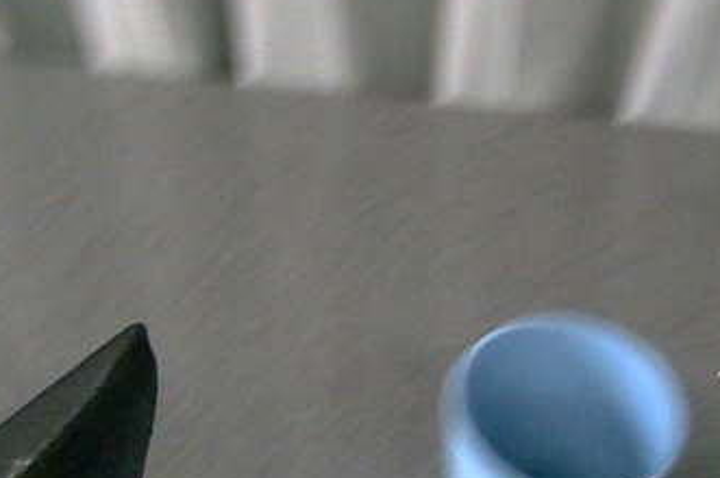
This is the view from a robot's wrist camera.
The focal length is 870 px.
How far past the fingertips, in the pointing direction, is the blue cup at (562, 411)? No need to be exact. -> 16 cm
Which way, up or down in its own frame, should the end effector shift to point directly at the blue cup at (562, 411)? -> down
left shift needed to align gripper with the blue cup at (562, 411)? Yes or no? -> no
